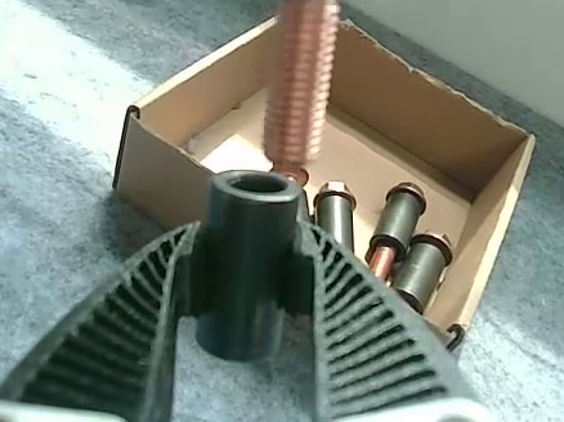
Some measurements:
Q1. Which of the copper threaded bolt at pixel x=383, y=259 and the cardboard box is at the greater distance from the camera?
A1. The cardboard box.

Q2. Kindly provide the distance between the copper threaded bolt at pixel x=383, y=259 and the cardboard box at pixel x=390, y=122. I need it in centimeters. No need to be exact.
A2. 11 cm.

